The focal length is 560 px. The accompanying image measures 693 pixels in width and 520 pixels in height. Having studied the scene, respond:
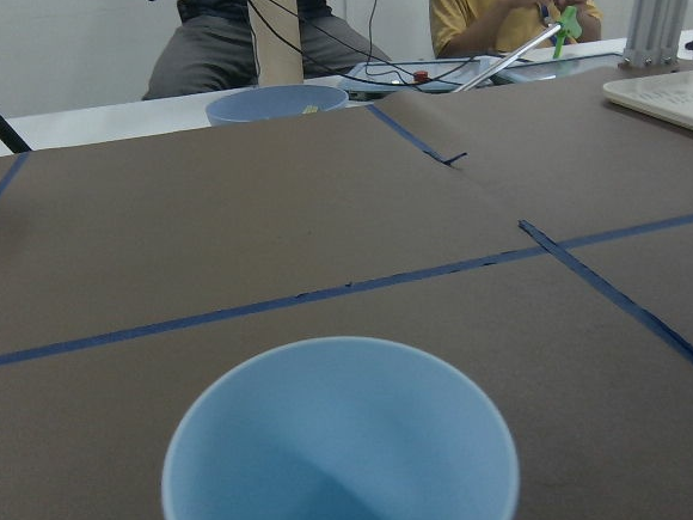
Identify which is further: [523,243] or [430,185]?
[430,185]

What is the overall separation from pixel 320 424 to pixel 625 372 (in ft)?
0.52

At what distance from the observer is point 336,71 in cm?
144.3

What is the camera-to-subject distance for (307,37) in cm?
150.2

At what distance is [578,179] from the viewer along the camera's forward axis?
452mm

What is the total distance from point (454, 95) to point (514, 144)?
0.20 metres

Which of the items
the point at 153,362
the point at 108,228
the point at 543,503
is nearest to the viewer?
the point at 543,503

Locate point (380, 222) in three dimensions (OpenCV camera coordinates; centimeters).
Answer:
(2.5, -2.7, 40.9)

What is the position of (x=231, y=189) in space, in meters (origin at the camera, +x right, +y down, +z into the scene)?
(-0.100, -0.061, 0.484)

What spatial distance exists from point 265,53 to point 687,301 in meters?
1.06

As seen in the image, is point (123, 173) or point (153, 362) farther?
point (123, 173)

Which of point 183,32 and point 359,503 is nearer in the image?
point 359,503

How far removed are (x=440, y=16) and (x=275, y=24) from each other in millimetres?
717

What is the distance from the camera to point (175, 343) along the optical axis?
0.981 feet

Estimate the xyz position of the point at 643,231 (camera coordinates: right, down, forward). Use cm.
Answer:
(19.7, -1.9, 37.3)

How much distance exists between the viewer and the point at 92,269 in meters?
0.38

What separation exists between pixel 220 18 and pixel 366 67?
0.49 metres

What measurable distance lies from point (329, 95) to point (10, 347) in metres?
0.61

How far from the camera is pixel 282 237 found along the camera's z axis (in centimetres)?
39.9

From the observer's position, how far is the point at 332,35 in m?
1.50

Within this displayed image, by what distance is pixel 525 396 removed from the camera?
24.9cm

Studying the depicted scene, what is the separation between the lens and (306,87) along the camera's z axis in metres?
0.84

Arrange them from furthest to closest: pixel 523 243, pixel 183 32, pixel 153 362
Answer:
pixel 183 32 → pixel 523 243 → pixel 153 362
